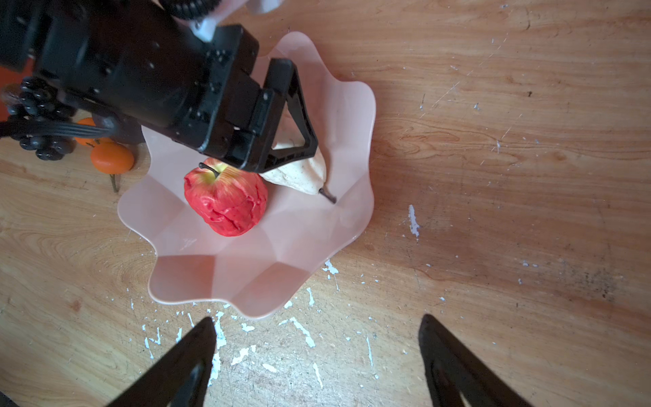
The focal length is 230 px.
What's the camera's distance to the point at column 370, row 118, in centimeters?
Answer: 18.4 centimeters.
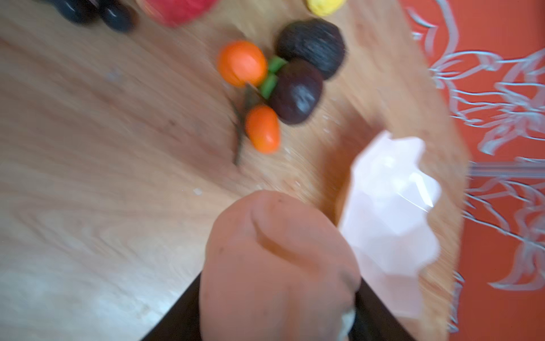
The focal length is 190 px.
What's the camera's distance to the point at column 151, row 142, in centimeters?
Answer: 15.8 centimeters.
